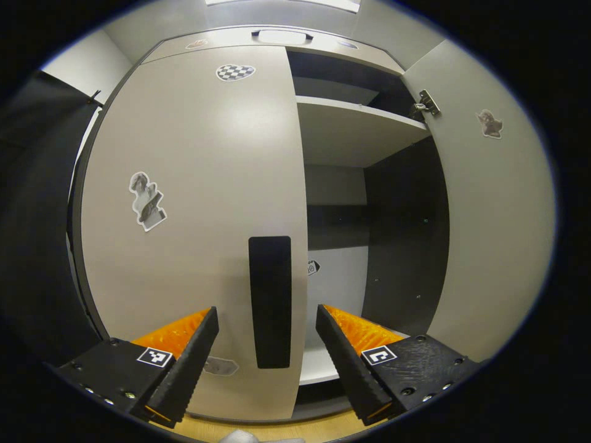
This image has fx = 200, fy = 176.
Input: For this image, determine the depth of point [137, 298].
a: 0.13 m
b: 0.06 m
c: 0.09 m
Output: a: 0.13 m
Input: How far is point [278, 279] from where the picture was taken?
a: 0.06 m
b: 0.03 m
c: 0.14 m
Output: c: 0.14 m
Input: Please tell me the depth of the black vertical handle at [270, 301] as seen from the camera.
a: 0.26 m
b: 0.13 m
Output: b: 0.13 m
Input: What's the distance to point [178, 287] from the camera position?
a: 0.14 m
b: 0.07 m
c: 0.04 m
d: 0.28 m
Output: a: 0.14 m
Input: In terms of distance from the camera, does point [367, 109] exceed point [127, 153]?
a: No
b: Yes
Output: b: Yes
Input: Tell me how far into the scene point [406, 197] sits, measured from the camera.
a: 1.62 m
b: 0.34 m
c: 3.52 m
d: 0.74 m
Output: b: 0.34 m
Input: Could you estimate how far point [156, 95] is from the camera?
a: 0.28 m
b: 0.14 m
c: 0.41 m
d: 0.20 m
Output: b: 0.14 m
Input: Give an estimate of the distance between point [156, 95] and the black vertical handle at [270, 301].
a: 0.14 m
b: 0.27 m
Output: b: 0.27 m
